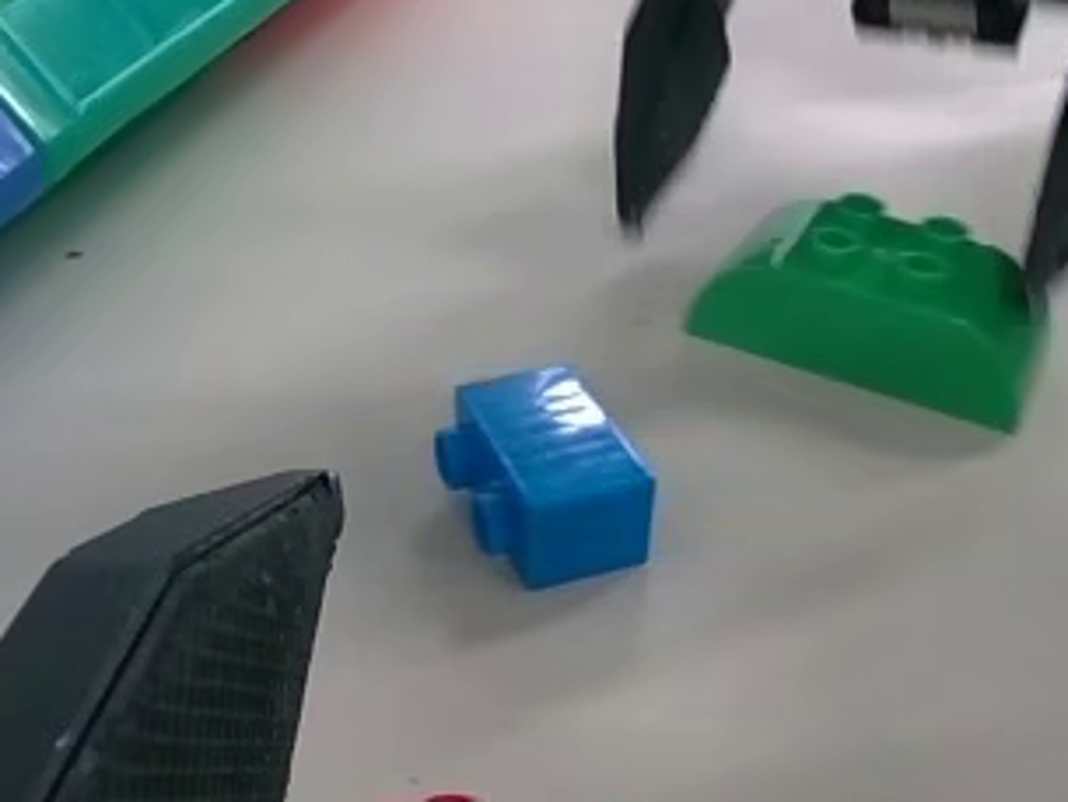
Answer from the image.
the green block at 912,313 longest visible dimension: 5.4 cm.
